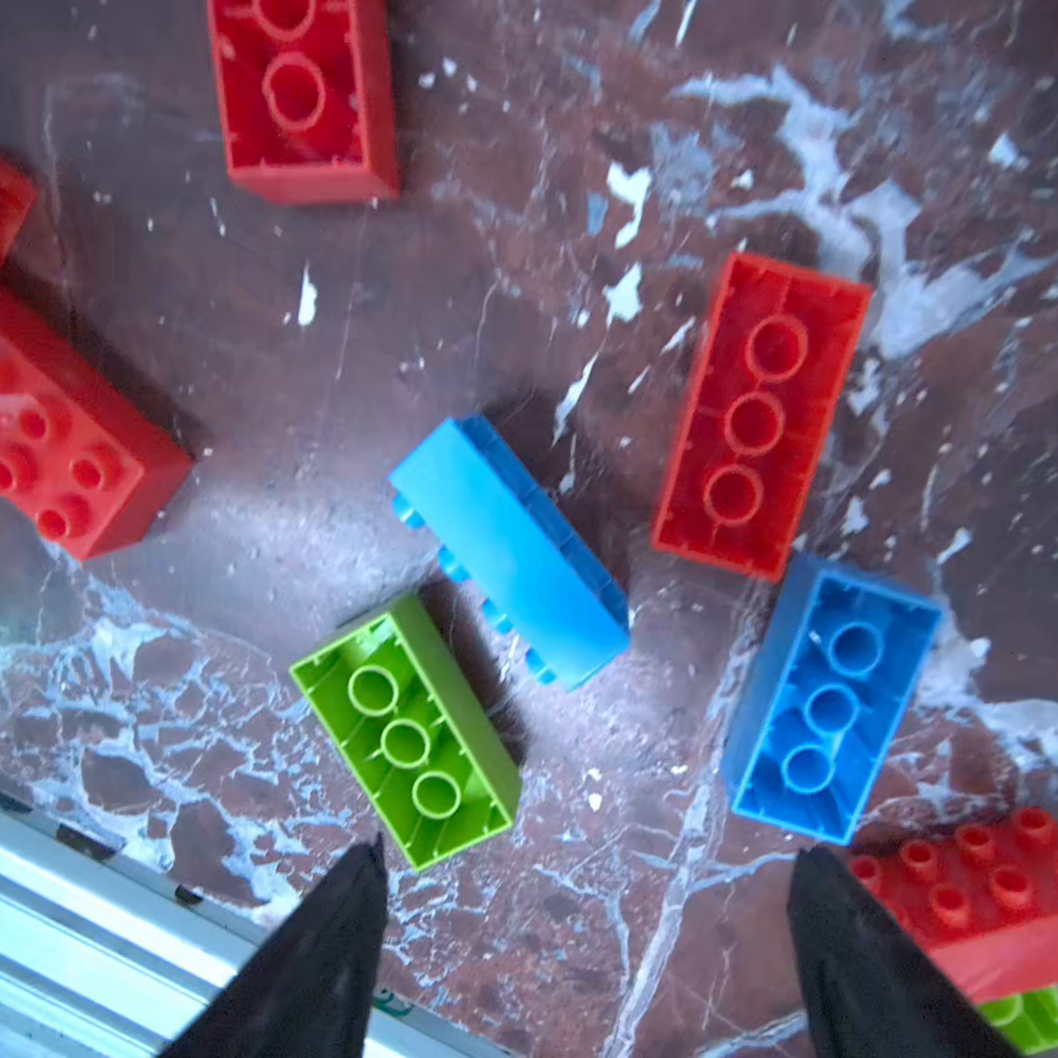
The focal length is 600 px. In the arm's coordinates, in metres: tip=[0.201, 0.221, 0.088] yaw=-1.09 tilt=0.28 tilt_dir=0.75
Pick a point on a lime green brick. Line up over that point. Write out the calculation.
Lime green brick: at (1028, 1016)
Going straight down, the gripper lands at: (594, 660)
Gap right in the picture: about 0.124 m
Gap up in the picture: about -0.089 m
Picture right, in the arm's axes = (cos(yaw), sin(yaw)) = (cos(-1.09), sin(-1.09)) = (0.462, -0.887)
Picture up, in the arm's axes = (-sin(yaw), cos(yaw)) = (0.887, 0.462)
Move = gap right * picture right + gap up * picture up = 0.124 * (0.462, -0.887) + (-0.089) * (0.887, 0.462) = (-0.022, -0.151) m
Goal = tip + move = (0.201, 0.221) + (-0.022, -0.151) = (0.179, 0.070) m
Length of the move = sqrt((-0.022)^2 + (-0.151)^2) = 0.153 m
Lined up before the move (within 0.02 m)? 0.153 >= 0.02, so no
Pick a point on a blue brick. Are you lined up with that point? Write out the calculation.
Blue brick: at (470, 494)
Going straight down, the gripper lands at: (594, 660)
Gap right in the picture: about -0.026 m
Gap up in the picture: about 0.050 m
Picture right, in the arm's axes = (cos(yaw), sin(yaw)) = (cos(-1.09), sin(-1.09)) = (0.462, -0.887)
Picture up, in the arm's axes = (-sin(yaw), cos(yaw)) = (0.887, 0.462)
Move = gap right * picture right + gap up * picture up = -0.026 * (0.462, -0.887) + 0.050 * (0.887, 0.462) = (0.032, 0.046) m
Goal = tip + move = (0.201, 0.221) + (0.032, 0.046) = (0.233, 0.267) m
Length of the move = sqrt(0.032^2 + 0.046^2) = 0.056 m
Lined up (within 0.02 m)? 0.056 >= 0.02, so no
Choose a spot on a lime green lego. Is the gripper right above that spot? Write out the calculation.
Lime green lego: at (387, 692)
Going straight down, the gripper lands at: (594, 660)
Gap right in the picture: about -0.055 m
Gap up in the picture: about -0.004 m
Picture right, in the arm's axes = (cos(yaw), sin(yaw)) = (cos(-1.09), sin(-1.09)) = (0.462, -0.887)
Picture up, in the arm's axes = (-sin(yaw), cos(yaw)) = (0.887, 0.462)
Move = gap right * picture right + gap up * picture up = -0.055 * (0.462, -0.887) + (-0.004) * (0.887, 0.462) = (-0.029, 0.047) m
Goal = tip + move = (0.201, 0.221) + (-0.029, 0.047) = (0.172, 0.268) m
Length of the move = sqrt((-0.029)^2 + 0.047^2) = 0.055 m
Lined up (within 0.02 m)? 0.055 >= 0.02, so no
